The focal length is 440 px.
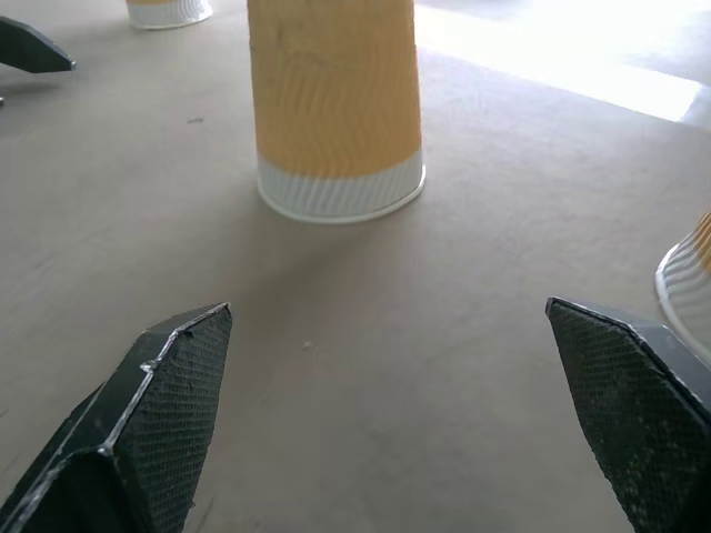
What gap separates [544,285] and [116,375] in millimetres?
130

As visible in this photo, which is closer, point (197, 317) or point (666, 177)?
point (197, 317)

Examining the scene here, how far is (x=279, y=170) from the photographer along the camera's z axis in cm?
17.7

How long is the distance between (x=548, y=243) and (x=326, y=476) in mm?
113

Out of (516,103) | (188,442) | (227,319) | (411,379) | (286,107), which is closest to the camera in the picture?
(188,442)

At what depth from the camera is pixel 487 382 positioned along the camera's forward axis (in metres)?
0.124

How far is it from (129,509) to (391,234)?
0.129 meters

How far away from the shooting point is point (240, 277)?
0.523 feet

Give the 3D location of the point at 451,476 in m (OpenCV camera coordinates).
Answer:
(0.025, 0.051, 0.106)

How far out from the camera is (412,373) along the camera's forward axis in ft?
0.422

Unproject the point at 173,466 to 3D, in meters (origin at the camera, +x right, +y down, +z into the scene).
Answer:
(-0.028, 0.032, 0.070)

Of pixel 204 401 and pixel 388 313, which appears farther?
pixel 388 313

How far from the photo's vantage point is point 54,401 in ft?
0.414

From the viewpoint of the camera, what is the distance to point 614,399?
0.076 m

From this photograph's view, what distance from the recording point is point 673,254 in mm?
147

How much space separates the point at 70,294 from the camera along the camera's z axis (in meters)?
0.157

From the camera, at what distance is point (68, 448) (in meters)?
0.057

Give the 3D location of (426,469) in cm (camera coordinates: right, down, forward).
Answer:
(1.9, 5.0, 10.8)

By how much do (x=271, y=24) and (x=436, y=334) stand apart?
4.40 inches

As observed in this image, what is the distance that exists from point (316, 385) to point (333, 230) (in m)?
0.070

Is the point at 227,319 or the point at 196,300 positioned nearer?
the point at 227,319

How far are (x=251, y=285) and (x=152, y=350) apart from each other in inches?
3.33

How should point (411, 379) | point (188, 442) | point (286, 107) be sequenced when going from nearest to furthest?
1. point (188, 442)
2. point (411, 379)
3. point (286, 107)
